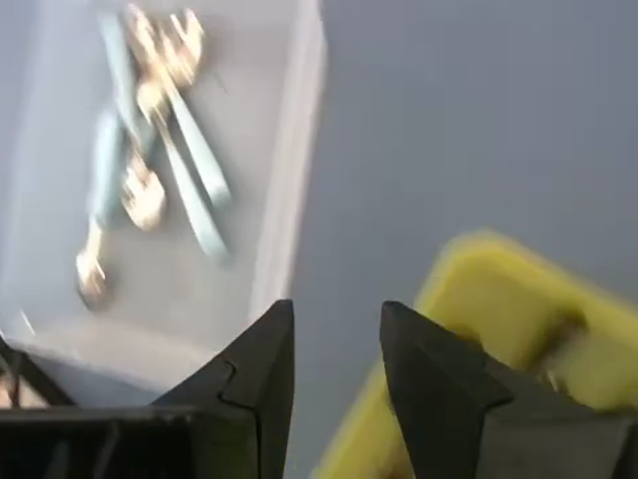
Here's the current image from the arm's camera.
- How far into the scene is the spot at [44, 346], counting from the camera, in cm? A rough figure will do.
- Roughly 34 cm.
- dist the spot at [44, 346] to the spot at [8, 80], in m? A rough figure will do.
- Just about 0.23 m.
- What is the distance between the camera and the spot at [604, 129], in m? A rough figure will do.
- It's roughly 0.25 m from the lens.
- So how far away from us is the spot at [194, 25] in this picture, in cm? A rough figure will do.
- 31 cm.
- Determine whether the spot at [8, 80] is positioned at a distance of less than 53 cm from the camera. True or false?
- True.
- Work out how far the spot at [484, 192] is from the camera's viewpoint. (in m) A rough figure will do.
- Somewhere near 0.26 m.
